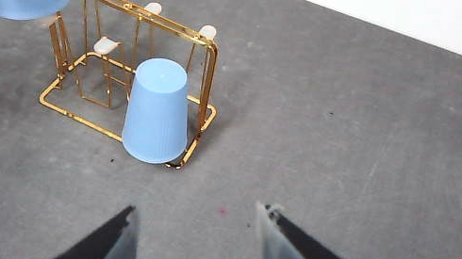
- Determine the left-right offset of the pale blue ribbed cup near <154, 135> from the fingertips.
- Just about 2.3 inches left.
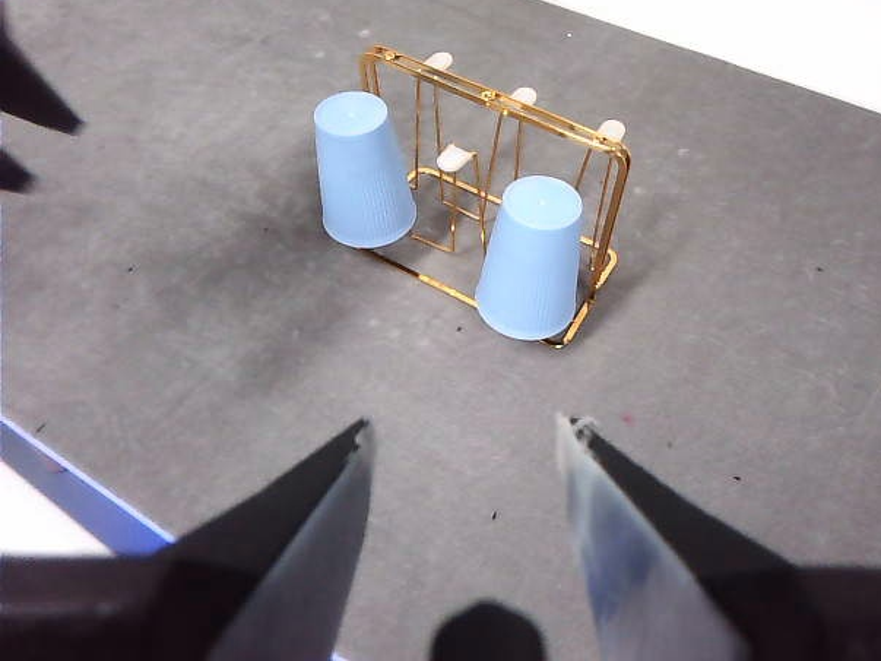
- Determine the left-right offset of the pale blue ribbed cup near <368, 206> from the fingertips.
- Just about 3.4 inches left.
